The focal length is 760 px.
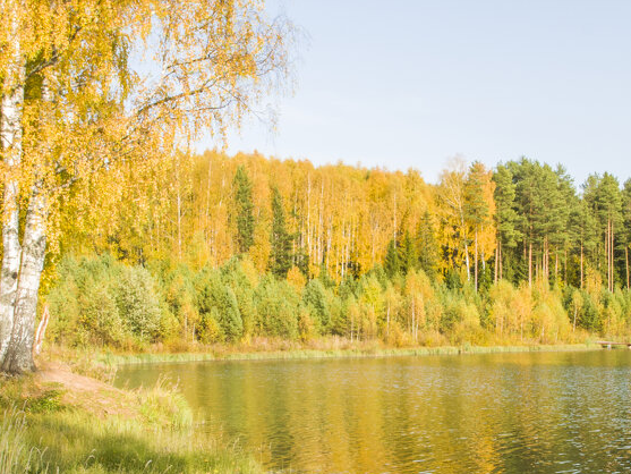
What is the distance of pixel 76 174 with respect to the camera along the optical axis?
12.4 m

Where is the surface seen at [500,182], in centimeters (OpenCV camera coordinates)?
(1828, -526, 7642)

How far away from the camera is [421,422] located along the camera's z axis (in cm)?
1859

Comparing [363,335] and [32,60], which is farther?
[363,335]

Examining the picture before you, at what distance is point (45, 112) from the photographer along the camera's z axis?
42.0ft

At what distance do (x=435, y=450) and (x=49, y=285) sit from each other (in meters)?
9.37

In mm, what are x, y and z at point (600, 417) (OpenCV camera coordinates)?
(7585, 4817, 19886)

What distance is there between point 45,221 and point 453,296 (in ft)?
164

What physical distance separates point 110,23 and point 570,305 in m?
59.9

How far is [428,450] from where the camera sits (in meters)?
14.8

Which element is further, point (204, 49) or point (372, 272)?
point (372, 272)

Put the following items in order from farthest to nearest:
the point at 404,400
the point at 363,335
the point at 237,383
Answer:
the point at 363,335 > the point at 237,383 > the point at 404,400

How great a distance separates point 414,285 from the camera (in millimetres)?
56774

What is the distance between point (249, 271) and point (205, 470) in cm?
4510

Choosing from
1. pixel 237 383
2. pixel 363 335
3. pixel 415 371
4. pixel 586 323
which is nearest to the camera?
pixel 237 383

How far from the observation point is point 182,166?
597 inches

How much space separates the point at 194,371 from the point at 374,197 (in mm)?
47029

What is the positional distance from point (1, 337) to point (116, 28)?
18.3ft

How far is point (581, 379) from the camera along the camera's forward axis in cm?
3098

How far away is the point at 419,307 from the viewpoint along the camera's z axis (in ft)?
185

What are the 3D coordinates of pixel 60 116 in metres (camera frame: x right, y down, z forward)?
(-4.33, -2.02, 13.06)

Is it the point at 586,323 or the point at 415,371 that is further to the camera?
the point at 586,323

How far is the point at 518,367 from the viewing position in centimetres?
3782
